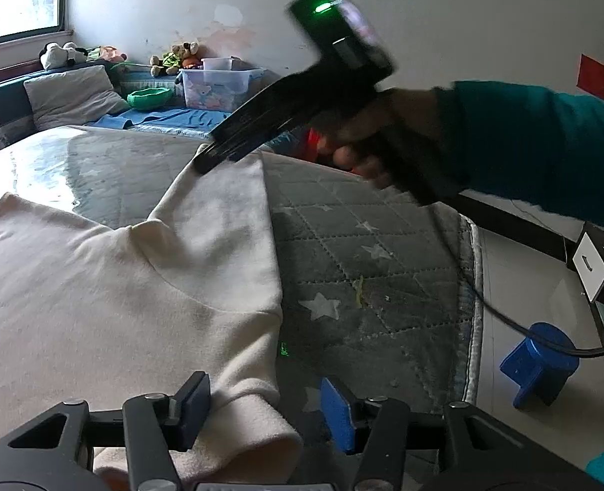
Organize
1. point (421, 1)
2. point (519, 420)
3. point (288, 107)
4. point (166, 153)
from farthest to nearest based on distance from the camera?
point (421, 1) → point (519, 420) → point (166, 153) → point (288, 107)

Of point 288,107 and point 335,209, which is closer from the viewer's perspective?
point 288,107

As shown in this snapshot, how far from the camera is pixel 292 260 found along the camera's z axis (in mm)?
264

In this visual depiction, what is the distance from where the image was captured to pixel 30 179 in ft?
1.172

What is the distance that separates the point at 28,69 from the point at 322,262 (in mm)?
2765

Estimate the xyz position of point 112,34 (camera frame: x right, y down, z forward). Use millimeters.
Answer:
(-1364, -1655, 2231)

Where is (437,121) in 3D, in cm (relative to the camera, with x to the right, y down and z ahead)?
(9.4, -8.7, 23.6)

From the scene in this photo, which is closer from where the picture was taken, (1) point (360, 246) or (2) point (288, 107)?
(2) point (288, 107)

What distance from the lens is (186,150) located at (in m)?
0.453

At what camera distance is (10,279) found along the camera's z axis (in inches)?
7.83

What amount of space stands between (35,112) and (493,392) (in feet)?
8.486

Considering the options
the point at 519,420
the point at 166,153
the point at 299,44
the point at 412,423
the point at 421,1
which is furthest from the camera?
the point at 299,44

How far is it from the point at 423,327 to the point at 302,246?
0.108 m

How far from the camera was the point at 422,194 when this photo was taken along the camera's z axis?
0.259m

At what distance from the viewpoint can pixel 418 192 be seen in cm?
25.8

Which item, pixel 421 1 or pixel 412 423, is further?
pixel 421 1

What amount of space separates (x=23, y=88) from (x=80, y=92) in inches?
14.38

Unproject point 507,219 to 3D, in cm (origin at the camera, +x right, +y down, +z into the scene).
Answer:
(124.8, -19.3, 202.3)

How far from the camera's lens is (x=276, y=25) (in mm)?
1876

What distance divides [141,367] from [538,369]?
1.239 metres

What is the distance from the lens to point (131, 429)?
7.3cm

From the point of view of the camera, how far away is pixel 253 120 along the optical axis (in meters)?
0.248

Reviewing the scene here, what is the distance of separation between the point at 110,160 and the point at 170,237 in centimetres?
23.8
